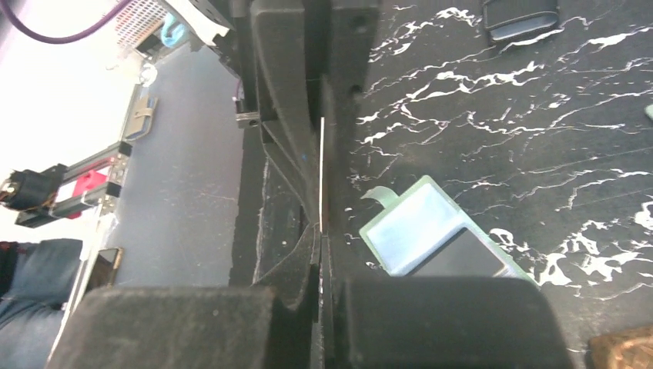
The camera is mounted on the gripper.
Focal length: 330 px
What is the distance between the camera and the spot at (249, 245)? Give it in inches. roughly 19.2 in
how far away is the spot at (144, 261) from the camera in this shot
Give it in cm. roughly 61.1 cm
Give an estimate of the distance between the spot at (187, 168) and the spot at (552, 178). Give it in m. roughly 0.591 m
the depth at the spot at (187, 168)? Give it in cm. roughly 64.9 cm
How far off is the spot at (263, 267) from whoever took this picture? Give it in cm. roughly 46.1 cm
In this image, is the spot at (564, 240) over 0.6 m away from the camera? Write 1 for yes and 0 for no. 0
